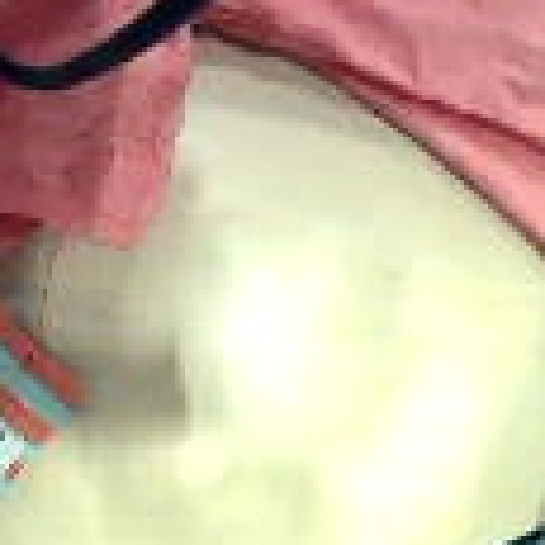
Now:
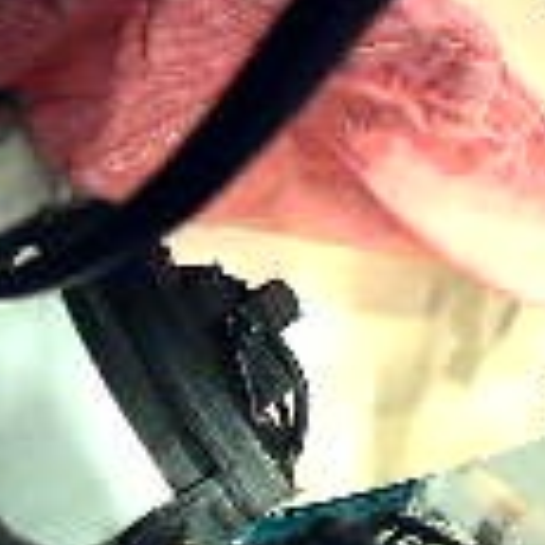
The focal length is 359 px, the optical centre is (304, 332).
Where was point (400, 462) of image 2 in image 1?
out of view
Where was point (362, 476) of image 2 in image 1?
[532, 512]
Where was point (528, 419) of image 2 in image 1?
out of view
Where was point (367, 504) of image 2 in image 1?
out of view
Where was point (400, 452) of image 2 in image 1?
out of view
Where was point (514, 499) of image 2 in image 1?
out of view
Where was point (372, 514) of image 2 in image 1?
out of view
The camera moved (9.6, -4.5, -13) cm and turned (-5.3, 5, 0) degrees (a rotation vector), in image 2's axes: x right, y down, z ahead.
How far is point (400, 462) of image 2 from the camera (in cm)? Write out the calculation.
In image 1: out of view, so can't triangulate
Depth by eye ~ 42.5 cm
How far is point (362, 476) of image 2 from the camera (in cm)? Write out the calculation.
In image 1: (532, 512)
Lens distortion: too large to triangulate
Depth by eye ~ 40.0 cm
